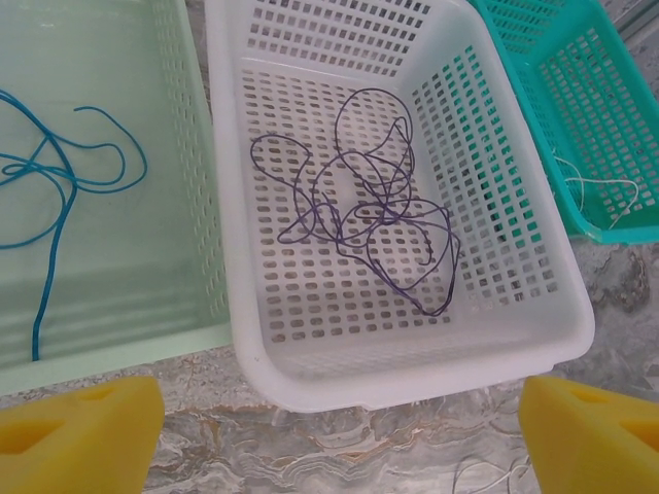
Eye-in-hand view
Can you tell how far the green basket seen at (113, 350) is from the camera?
Around 18.4 centimeters.
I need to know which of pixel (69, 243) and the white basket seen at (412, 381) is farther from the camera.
Pixel (69, 243).
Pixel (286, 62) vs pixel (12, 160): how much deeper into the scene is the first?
Around 12.3 centimeters.
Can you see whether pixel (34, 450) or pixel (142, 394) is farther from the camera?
Pixel (142, 394).
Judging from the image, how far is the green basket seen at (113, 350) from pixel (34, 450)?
Around 13.6 centimeters.
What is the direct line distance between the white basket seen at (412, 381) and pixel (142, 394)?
Around 15.9 centimeters.
